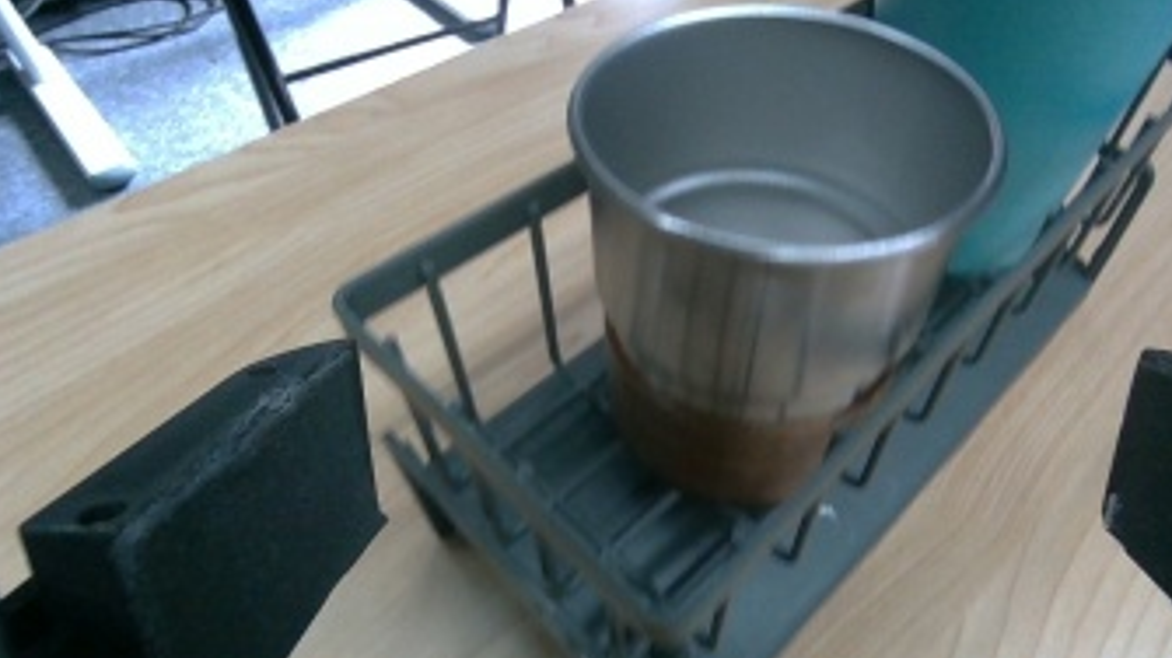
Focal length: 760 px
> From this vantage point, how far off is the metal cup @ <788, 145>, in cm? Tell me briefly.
Along the camera's viewing axis, the metal cup @ <788, 145> is 18.0 cm out.
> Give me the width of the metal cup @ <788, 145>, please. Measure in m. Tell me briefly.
The metal cup @ <788, 145> is roughly 0.067 m across.
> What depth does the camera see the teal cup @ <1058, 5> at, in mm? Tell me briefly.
The z-distance from the camera to the teal cup @ <1058, 5> is 157 mm.
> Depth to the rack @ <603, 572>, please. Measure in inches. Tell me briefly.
The range from the camera to the rack @ <603, 572> is 4.4 in.
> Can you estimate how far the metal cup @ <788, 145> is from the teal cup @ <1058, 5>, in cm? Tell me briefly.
The teal cup @ <1058, 5> and the metal cup @ <788, 145> sit about 6.2 cm from each other.
